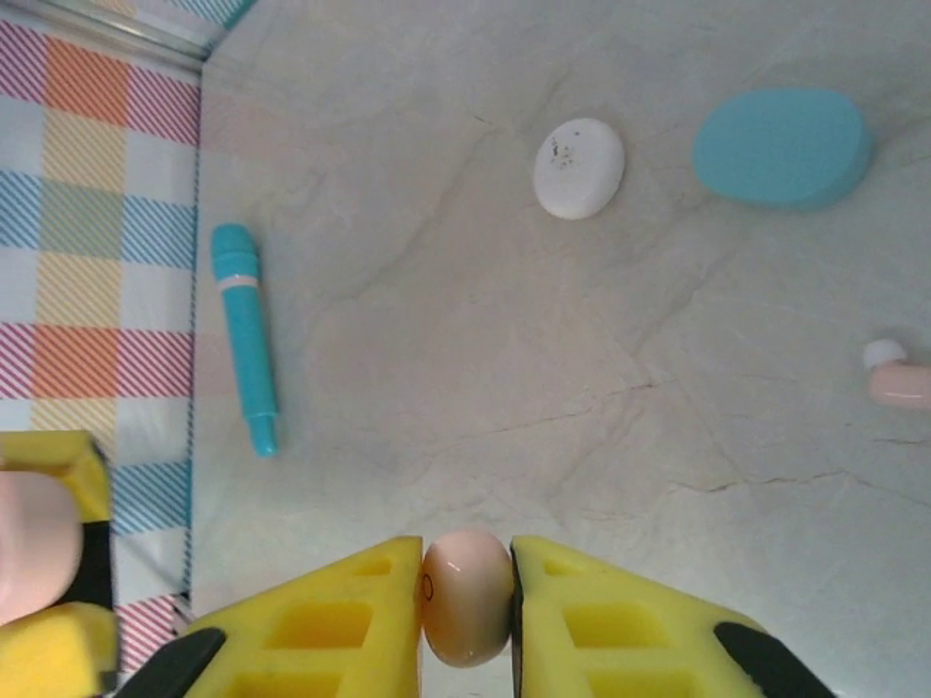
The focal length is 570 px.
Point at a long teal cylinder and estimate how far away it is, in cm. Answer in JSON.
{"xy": [245, 335], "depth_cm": 54.5}
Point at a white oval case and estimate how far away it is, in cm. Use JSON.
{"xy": [581, 166], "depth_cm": 27.5}
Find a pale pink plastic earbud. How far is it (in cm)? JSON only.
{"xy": [466, 596], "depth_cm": 8.2}
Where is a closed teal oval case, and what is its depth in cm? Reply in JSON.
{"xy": [781, 146], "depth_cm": 20.6}
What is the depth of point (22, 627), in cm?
14.8
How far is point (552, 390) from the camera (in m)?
0.309
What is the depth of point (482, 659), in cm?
8.6
